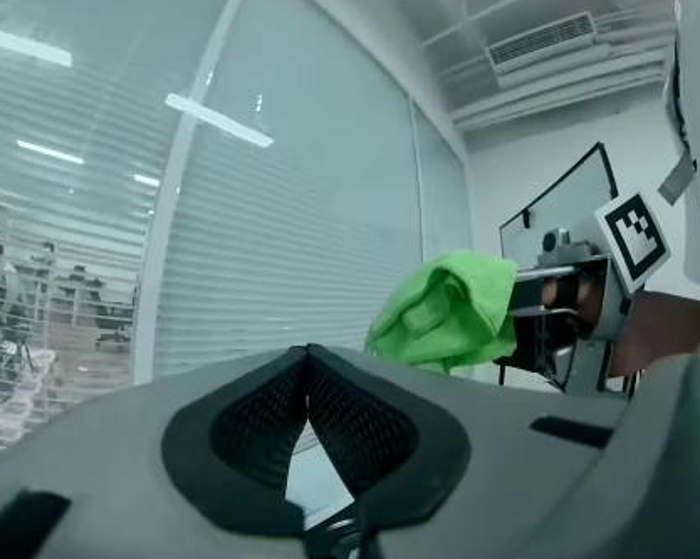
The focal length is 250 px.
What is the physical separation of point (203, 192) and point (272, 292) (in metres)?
0.28

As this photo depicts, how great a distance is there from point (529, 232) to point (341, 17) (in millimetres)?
1476

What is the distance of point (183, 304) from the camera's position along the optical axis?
1.383ft

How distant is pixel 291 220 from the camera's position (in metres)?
0.61

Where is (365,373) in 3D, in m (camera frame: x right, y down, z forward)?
(0.006, 0.033, 0.092)

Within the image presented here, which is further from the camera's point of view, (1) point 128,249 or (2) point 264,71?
(2) point 264,71

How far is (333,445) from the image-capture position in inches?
3.91

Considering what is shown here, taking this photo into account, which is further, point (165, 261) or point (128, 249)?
point (165, 261)

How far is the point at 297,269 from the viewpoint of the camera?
63.9cm

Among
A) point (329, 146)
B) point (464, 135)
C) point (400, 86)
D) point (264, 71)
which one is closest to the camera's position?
point (264, 71)

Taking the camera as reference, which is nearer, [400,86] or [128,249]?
[128,249]

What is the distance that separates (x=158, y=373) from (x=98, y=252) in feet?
0.81

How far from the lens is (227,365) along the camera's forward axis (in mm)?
87

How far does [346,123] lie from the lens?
0.79 m

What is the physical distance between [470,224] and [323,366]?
2296 millimetres

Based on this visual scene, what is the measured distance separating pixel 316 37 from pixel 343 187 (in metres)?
0.60

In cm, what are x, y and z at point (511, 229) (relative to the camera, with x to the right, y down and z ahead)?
(108.1, -28.8, 159.3)

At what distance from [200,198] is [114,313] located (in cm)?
27.0

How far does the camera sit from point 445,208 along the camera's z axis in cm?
156.3

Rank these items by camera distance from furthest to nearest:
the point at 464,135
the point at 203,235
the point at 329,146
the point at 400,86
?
1. the point at 464,135
2. the point at 400,86
3. the point at 329,146
4. the point at 203,235

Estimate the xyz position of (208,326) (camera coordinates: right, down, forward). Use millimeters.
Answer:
(-276, 105, 466)

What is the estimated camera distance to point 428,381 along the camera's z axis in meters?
0.09

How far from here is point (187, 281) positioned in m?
0.42
